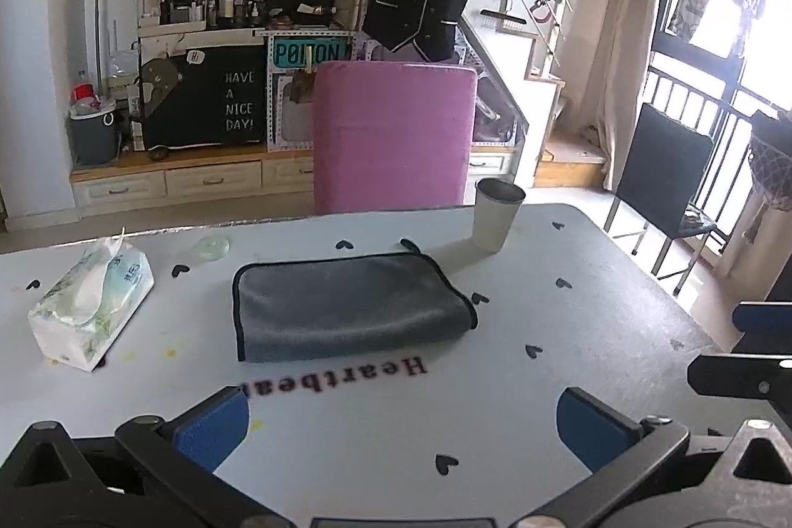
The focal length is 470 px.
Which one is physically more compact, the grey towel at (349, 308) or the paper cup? The paper cup
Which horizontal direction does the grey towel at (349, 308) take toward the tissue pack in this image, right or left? Left
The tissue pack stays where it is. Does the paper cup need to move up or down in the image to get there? Down
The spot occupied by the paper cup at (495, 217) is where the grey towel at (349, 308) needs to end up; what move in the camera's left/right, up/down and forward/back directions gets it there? 21.6cm right, 13.6cm up, 12.0cm forward
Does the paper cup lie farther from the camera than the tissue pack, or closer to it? Farther
